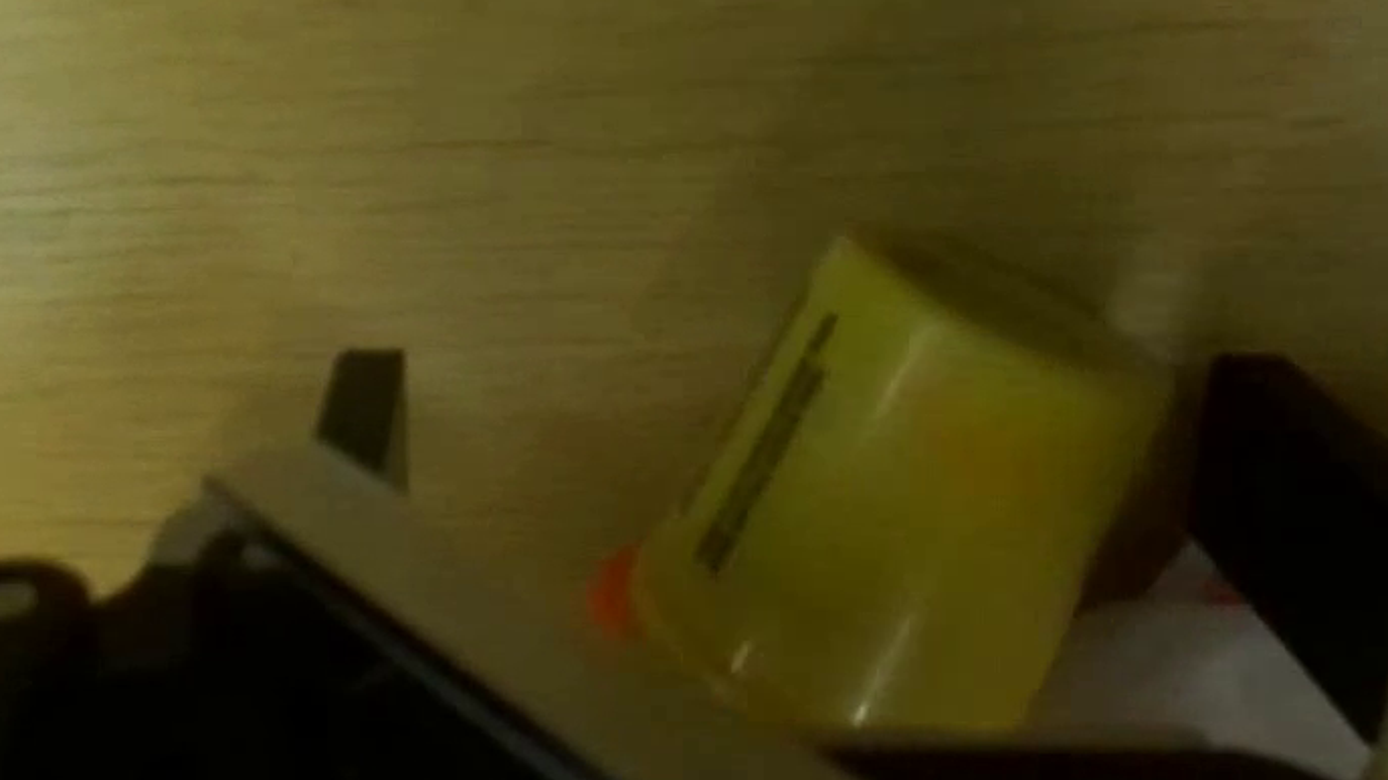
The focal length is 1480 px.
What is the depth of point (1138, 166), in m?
0.16
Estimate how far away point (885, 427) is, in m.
0.14
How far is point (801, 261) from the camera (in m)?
0.18
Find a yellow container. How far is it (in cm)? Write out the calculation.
Pixel: (906, 492)
Edges: (741, 408), (1079, 598)
Apparent size = √((1079 − 741)² + (598 − 408)²) = 388 px
Real size ≈ 3.8 cm
Distance = focal length × real size ÷ apparent size = 1480 × 3.8 ÷ 388 = 14.5 cm
